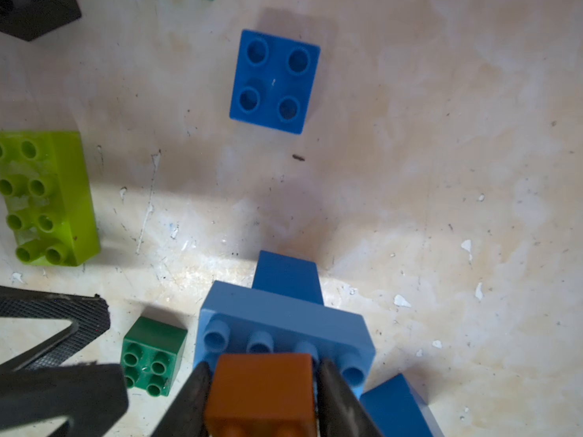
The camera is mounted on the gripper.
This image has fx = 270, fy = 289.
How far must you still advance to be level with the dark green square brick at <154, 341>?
4.6 cm
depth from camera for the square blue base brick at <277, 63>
10.6 cm
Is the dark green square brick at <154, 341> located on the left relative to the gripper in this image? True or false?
true
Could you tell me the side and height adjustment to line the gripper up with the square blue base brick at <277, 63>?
0.5 cm right, then 9.4 cm up
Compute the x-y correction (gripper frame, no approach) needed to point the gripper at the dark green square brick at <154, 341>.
6.4 cm left, then 3.8 cm down
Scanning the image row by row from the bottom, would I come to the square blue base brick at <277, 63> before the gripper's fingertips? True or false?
false
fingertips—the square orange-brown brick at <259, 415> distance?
2.2 cm
